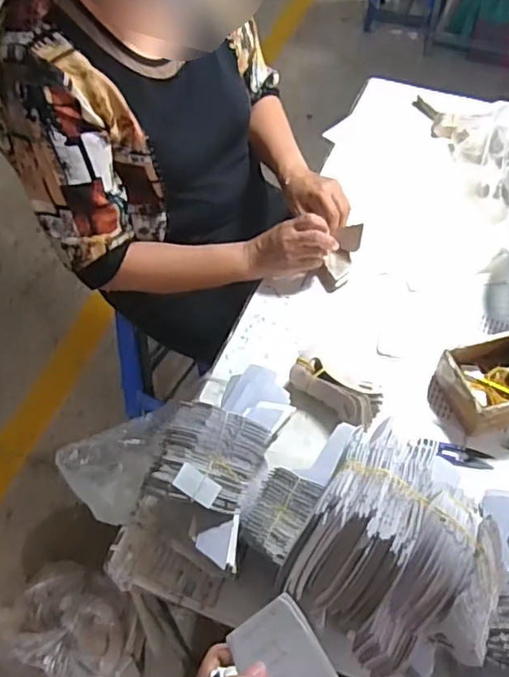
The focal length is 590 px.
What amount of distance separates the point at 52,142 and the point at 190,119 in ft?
0.694

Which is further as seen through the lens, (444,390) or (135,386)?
(135,386)

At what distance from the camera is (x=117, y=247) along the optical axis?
2.762 ft

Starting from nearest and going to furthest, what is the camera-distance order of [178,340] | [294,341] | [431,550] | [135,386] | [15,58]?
[431,550]
[15,58]
[294,341]
[178,340]
[135,386]

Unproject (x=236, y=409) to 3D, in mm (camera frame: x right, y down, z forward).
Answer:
(-20, 79, 656)

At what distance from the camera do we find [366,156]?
1.039 m

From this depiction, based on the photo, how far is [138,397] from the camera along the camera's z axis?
138.9 cm

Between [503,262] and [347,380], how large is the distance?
0.346 meters

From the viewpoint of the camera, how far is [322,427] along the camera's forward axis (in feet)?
2.391

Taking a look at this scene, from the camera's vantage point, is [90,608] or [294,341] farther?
[90,608]

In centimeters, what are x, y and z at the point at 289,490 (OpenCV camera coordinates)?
(3.2, 14.2, 54.3)

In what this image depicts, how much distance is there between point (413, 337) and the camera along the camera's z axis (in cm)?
83.6

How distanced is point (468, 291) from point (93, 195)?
548mm

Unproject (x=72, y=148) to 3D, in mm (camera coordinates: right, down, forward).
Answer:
(-224, -233, 758)

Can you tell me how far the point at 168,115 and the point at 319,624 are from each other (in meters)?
0.675

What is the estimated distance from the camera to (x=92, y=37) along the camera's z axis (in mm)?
740

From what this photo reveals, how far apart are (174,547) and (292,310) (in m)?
0.378

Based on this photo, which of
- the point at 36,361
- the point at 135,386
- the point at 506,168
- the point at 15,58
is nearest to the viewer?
the point at 15,58

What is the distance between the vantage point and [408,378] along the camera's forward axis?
31.16 inches

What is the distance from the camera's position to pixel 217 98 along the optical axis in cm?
88.7

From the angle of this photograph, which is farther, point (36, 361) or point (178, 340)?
point (36, 361)

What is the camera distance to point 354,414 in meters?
0.711

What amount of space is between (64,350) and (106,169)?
1.083 meters
